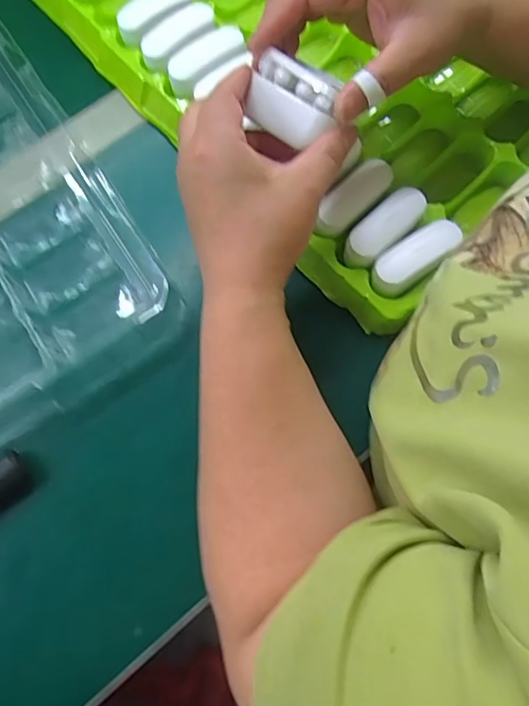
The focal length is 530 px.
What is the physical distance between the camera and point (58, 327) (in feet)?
1.178

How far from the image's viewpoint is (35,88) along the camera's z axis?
398 mm

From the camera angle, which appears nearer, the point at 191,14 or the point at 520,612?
the point at 520,612

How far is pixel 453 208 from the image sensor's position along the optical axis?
1.257 feet

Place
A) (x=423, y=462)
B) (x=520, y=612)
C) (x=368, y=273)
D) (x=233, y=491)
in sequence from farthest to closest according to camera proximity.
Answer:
(x=368, y=273)
(x=233, y=491)
(x=423, y=462)
(x=520, y=612)

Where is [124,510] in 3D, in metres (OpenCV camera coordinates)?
(-0.093, 0.102, 0.357)

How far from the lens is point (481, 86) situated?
40.4 cm

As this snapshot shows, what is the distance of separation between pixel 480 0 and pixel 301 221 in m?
0.181

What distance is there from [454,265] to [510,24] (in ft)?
0.547

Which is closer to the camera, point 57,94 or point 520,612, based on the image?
point 520,612

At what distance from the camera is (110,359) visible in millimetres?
354

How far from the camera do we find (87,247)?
0.382 m

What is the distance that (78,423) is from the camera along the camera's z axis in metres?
0.353

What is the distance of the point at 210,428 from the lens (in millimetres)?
291

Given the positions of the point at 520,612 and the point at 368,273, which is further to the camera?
the point at 368,273

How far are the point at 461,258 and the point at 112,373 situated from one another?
0.758 ft

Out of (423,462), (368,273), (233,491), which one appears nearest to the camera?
(423,462)

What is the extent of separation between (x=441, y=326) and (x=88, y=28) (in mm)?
362

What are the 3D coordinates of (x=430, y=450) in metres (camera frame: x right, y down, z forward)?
(0.063, 0.036, 0.206)

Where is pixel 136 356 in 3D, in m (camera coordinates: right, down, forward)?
(-0.087, 0.001, 0.357)

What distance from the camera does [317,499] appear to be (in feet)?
0.918

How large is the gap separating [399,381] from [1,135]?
352 millimetres

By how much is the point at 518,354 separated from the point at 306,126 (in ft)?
0.630
